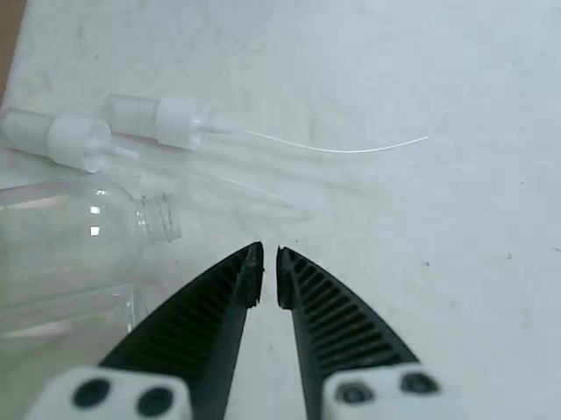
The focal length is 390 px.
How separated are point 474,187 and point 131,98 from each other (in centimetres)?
19.4

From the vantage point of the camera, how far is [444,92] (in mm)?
251

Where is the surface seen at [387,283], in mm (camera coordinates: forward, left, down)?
(195, -48, 36)

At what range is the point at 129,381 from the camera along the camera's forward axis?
7.4 cm

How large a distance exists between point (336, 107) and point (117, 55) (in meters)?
0.130

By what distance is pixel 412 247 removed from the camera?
0.671 ft

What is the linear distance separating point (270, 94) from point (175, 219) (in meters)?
0.093

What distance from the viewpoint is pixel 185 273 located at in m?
0.184

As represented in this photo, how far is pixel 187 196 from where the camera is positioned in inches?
7.82

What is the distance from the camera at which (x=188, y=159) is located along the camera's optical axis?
0.679 ft

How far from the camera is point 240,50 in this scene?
24.2 centimetres

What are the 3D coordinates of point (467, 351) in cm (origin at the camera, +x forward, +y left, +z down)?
(18.7, -8.4, 6.6)

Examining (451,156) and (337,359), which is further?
(451,156)

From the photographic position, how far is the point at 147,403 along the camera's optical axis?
0.233ft

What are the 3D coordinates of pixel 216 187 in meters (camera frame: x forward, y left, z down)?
(0.202, 0.037, -0.012)

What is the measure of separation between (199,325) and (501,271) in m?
0.171

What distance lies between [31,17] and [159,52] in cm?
7.9

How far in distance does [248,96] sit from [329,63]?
2.29 inches

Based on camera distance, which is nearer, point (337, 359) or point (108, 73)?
point (337, 359)

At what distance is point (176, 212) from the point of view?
0.194 meters
